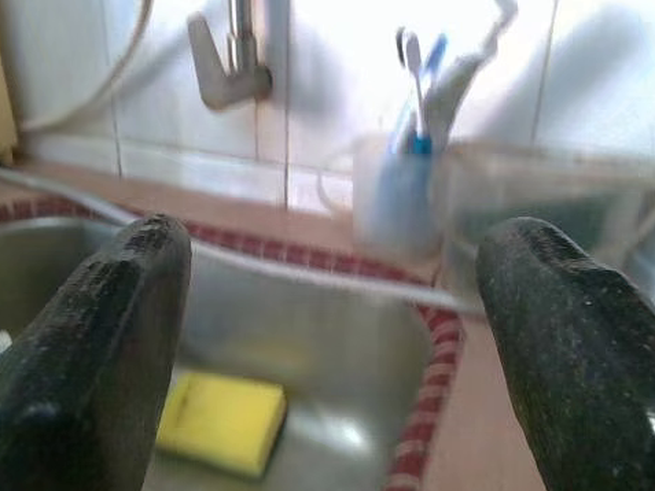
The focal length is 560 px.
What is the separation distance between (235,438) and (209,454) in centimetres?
2.2

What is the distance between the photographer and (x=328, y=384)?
1.414 feet

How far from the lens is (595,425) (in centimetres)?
6.6

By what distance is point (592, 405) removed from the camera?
67 mm

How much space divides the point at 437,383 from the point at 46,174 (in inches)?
17.37

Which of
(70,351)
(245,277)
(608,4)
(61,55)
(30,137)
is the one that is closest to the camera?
(70,351)

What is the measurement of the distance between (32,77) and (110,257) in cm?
56.3

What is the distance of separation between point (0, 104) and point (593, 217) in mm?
531

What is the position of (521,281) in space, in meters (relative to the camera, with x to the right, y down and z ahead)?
(0.029, 0.005, 0.086)

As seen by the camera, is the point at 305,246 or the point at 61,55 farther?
the point at 61,55

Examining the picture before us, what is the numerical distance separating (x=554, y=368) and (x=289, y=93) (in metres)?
0.402

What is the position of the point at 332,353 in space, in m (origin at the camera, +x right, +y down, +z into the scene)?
(0.003, 0.079, 0.414)

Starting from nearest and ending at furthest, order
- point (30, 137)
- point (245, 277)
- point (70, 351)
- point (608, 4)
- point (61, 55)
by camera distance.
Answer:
point (70, 351)
point (608, 4)
point (245, 277)
point (61, 55)
point (30, 137)

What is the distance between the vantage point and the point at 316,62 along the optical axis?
42.8 cm

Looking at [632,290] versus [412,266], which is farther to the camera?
[412,266]

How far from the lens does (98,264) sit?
7.4 cm

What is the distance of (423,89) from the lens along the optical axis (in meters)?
0.326

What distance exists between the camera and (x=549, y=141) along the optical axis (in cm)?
38.9

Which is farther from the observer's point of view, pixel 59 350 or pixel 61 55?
pixel 61 55

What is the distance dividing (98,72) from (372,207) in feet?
1.020

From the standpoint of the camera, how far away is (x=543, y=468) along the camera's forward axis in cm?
7.9

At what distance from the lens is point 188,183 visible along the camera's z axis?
51.7 cm

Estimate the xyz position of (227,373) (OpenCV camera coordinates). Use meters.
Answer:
(-0.086, 0.109, 0.472)
